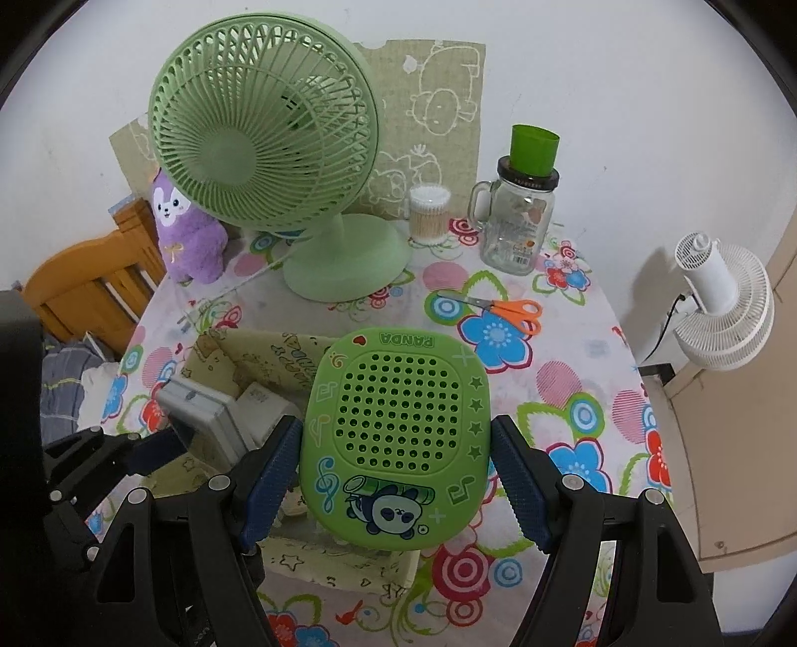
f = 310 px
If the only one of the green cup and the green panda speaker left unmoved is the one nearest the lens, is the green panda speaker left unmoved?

Yes.

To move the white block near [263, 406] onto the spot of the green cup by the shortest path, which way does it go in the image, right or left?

Right.

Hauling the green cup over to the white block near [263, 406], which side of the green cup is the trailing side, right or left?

Right.

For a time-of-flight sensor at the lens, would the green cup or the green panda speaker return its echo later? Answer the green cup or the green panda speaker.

The green cup.

